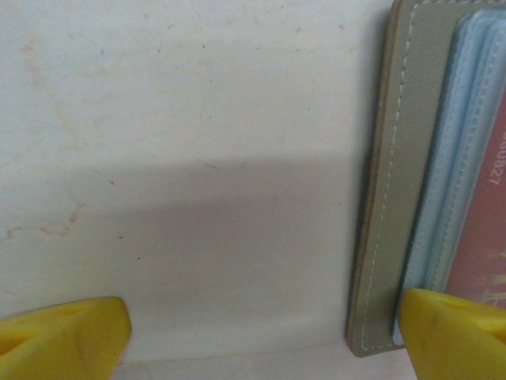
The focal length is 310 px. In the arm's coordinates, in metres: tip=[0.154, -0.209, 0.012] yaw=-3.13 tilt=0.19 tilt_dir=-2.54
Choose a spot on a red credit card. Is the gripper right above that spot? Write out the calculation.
Red credit card: at (477, 279)
Spot straight below the gripper: (258, 304)
Offset right in the image ≈ 0.064 m
Offset up in the image ≈ 0.007 m
Image right, in the arm's axes = (cos(yaw), sin(yaw)) = (cos(-3.13), sin(-3.13)) = (-1.000, -0.012)
Image up, in the arm's axes = (-sin(yaw), cos(yaw)) = (0.012, -1.000)
Move = offset right * image right + offset up * image up = 0.064 * (-1.000, -0.012) + 0.007 * (0.012, -1.000) = (-0.064, -0.008) m
New position = tip + move = (0.154, -0.209) + (-0.064, -0.008) = (0.090, -0.217) m
Length of the move = sqrt((-0.064)^2 + (-0.008)^2) = 0.064 m
Lined up (within 0.02 m)? 0.064 >= 0.02, so no
